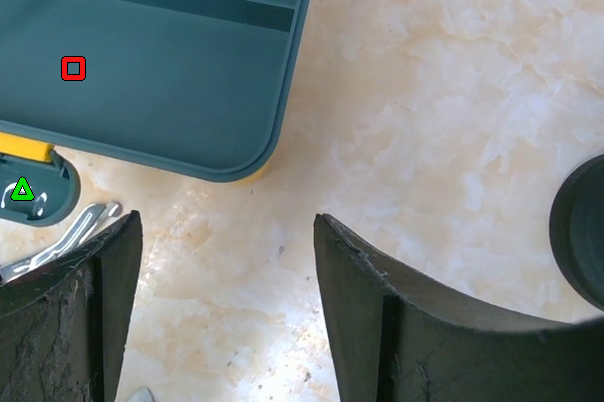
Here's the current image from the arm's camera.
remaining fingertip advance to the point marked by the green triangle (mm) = 39
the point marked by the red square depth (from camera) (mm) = 209
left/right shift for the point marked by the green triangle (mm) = left 94
